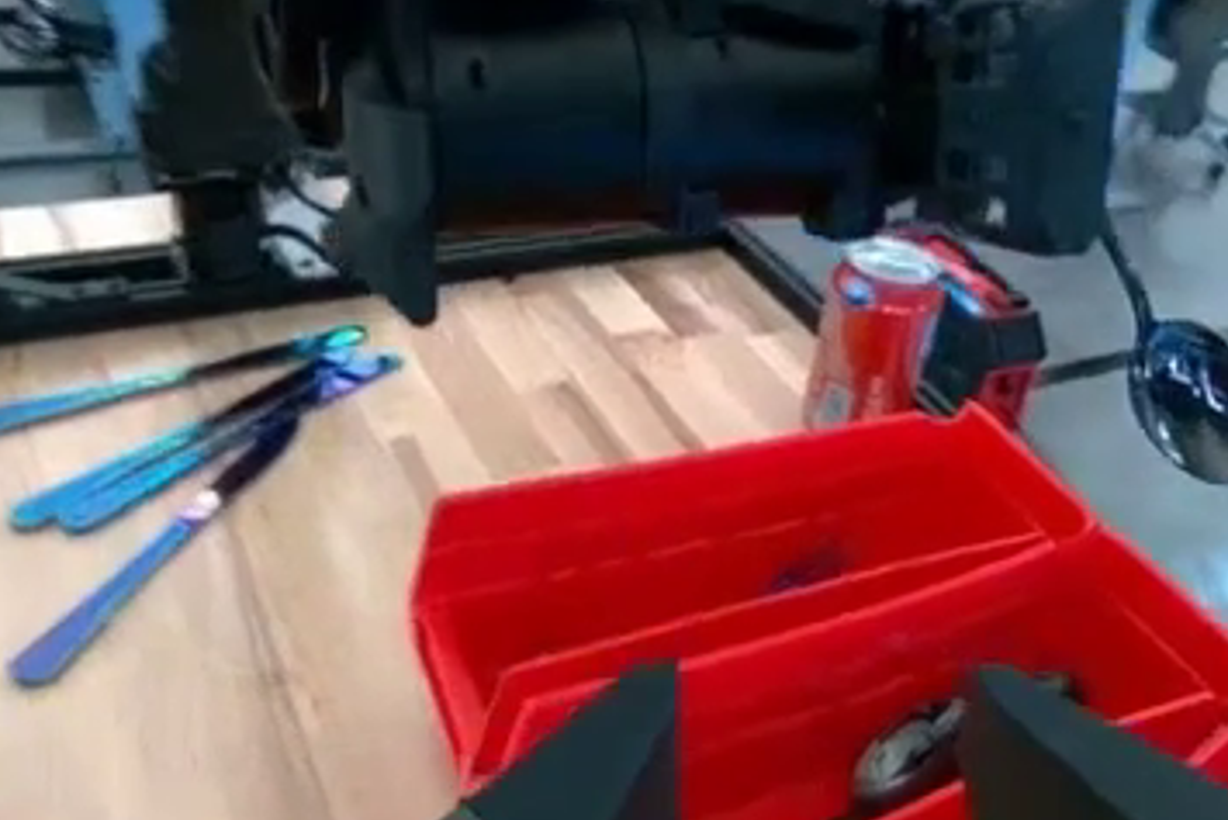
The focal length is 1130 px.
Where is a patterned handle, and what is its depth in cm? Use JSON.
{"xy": [43, 662], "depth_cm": 49.5}
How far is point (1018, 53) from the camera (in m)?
0.24
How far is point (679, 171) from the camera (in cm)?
27.5
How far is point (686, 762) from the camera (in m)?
0.44
